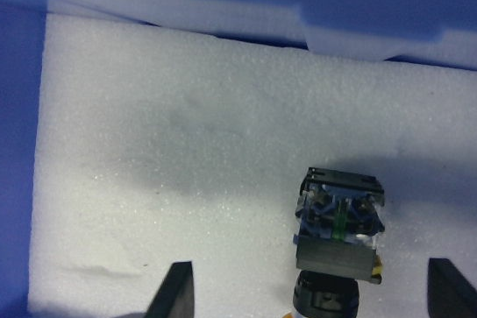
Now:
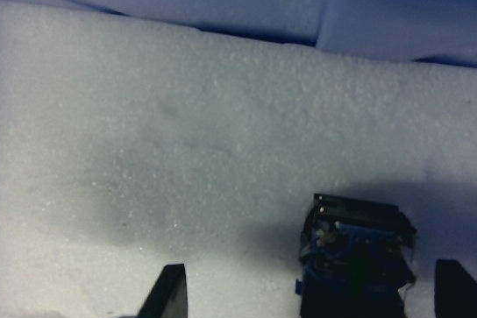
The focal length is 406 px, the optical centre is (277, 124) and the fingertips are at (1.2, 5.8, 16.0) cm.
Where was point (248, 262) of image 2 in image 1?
[256, 223]
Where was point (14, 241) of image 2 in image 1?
[68, 207]
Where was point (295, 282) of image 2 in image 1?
[293, 236]
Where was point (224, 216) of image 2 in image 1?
[237, 186]
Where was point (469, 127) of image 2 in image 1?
[432, 113]
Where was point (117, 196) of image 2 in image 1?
[151, 170]
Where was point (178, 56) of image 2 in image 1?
[200, 58]
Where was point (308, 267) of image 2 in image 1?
[302, 220]
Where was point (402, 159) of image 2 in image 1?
[378, 139]
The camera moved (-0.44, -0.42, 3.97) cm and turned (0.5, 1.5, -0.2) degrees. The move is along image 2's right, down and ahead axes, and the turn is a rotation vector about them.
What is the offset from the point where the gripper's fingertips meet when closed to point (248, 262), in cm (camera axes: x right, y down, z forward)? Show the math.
Same point in image 1: (256, 223)
Lens distortion: small
Without the rotation = (256, 223) rotated by (-0.5, -1.5, 0.2) degrees = (245, 227)
Shift in y = 227 - 262 = -35 px
Pixels from centre = 227 - 124 = 103 px
Depth = (focal length × move down - pixels from centre × move ahead) / shift = (406 × (-0.42) - 103 × 3.97) / (-35) = (-170.52 - 408.91) / (-35) = -579.43 / (-35) = 16.6 cm
Right of the camera = (x - centre x) × depth / focal length = (248 - 277) × 16.6 / 406 = -1.2 cm
Down from the camera = (y - centre y) × depth / focal length = (262 - 124) × 16.6 / 406 = 5.6 cm
From the fingertips = (right, down, depth) - fingertips = (-1.2, 5.6, 16.6) - (1.2, 5.8, 16.0) = (-2.4, -0.2, 0.6) cm
Is that point where the fingertips would close? maybe
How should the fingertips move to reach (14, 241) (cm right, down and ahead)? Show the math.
Same point in image 1: (68, 207)
Lens distortion: small
Without the rotation = (68, 207) rotated by (-0.5, -1.5, 0.2) degrees = (54, 211)
Shift in x = 54 - 14 = 40 px
Pixels from centre = 54 - 277 = -223 px
Depth = (focal length × move right - pixels from centre × move ahead) / shift = (406 × (-0.44) - (-223) × 3.97) / 40 = (-178.64 - (-885.31)) / 40 = 706.67 / 40 = 17.7 cm
Right of the camera = (x - centre x) × depth / focal length = (14 - 277) × 17.7 / 406 = -11.5 cm
Down from the camera = (y - centre y) × depth / focal length = (241 - 124) × 17.7 / 406 = 5.1 cm
From the fingertips = (right, down, depth) - fingertips = (-11.5, 5.1, 17.7) - (1.2, 5.8, 16.0) = (-12.7, -0.7, 1.7) cm
Is that point where the fingertips would close? no
